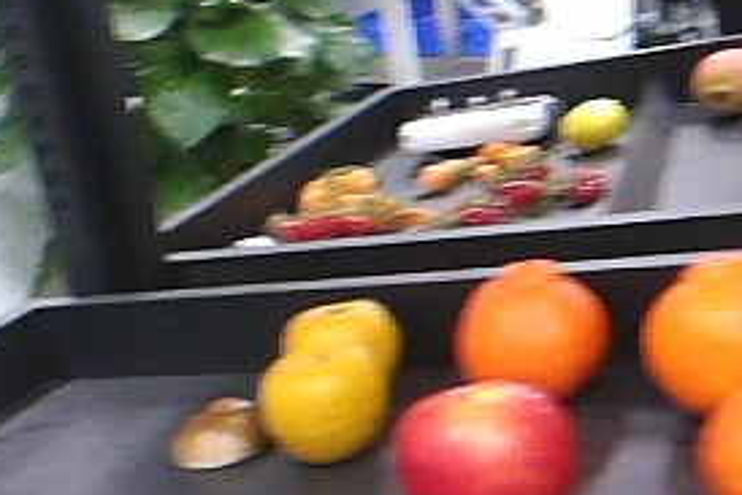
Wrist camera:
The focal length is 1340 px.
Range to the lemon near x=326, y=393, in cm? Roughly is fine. The lemon near x=326, y=393 sits about 86 cm away.
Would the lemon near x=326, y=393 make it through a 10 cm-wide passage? yes
